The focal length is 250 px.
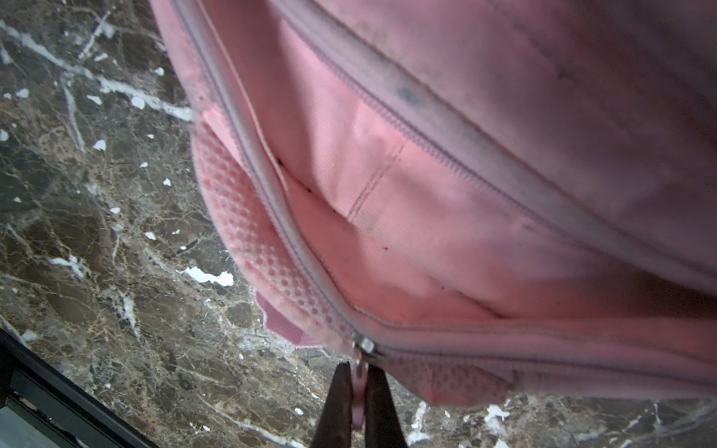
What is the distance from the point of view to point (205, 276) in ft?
0.497

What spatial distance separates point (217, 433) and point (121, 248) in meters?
0.133

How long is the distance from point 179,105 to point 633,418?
283 millimetres

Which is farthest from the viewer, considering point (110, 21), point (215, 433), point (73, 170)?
point (215, 433)

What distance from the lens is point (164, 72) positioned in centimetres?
13.2

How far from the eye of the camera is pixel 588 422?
133 mm

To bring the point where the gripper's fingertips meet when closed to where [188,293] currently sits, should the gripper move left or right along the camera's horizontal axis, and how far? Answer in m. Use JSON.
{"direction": "left", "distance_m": 0.103}

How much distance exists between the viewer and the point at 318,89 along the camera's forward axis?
83 millimetres

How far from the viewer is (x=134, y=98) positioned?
0.137 m

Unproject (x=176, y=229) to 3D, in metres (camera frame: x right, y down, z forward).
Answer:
(-0.106, -0.002, 0.148)

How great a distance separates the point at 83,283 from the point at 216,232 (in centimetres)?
10.8

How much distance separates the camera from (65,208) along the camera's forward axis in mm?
157

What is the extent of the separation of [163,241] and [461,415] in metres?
0.199

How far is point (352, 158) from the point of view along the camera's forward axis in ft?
0.288

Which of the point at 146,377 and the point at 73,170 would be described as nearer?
the point at 73,170

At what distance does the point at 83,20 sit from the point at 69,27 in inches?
0.40

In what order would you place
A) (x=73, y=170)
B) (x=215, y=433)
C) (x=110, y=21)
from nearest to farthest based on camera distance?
1. (x=110, y=21)
2. (x=73, y=170)
3. (x=215, y=433)

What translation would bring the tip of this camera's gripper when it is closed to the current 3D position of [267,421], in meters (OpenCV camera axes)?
(-0.057, 0.066, 0.071)

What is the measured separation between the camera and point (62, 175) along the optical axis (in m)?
0.153

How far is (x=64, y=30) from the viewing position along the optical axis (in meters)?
0.135

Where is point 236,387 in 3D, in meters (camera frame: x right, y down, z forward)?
(-0.078, 0.095, 0.164)

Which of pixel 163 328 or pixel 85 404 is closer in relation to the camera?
pixel 163 328

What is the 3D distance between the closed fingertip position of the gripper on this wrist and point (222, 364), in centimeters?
11.2

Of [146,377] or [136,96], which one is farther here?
[146,377]

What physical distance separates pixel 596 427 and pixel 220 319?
0.218 metres

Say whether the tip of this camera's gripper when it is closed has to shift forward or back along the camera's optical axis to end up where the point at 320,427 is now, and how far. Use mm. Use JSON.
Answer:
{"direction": "back", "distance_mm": 30}

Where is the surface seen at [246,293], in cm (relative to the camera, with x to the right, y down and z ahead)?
(-6.5, 3.4, 14.9)
